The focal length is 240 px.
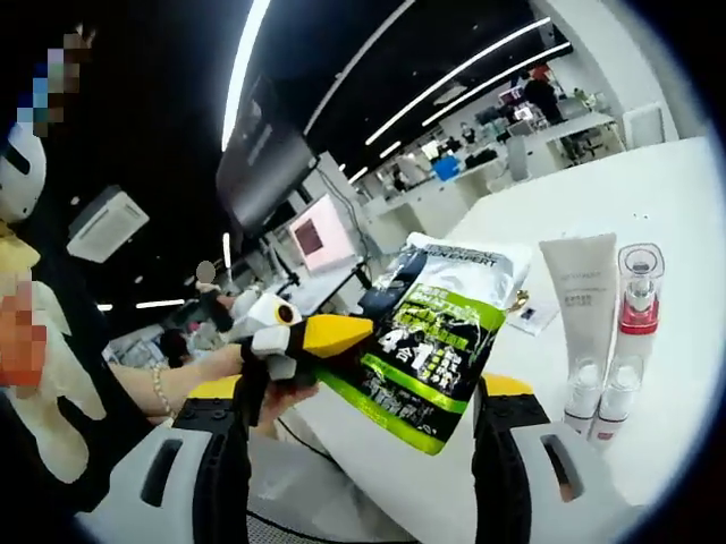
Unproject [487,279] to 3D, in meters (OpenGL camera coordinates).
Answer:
(0.081, -0.004, -0.137)

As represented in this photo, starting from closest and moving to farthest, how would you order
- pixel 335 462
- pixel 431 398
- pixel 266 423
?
pixel 431 398
pixel 266 423
pixel 335 462

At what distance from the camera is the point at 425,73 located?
299.1cm

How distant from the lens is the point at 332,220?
0.76m

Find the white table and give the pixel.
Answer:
[669,204]

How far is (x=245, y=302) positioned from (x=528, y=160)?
2271 millimetres

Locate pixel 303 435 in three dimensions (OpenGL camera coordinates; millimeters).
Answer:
(-105, -306, -370)

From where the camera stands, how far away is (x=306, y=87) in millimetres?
2308

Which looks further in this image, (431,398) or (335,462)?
(335,462)

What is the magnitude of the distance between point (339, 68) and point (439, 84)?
99.71 inches

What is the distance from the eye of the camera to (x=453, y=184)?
2.36 meters

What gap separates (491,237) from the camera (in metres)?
0.63

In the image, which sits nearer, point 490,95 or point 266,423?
point 266,423

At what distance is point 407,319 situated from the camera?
0.493 ft

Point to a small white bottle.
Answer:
(619, 396)

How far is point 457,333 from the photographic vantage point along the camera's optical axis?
4.98 inches

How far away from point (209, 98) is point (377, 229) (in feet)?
9.91

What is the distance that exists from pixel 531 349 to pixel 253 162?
0.88 m

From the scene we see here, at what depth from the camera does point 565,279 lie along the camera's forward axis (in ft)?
0.40

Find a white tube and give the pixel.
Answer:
[577,289]
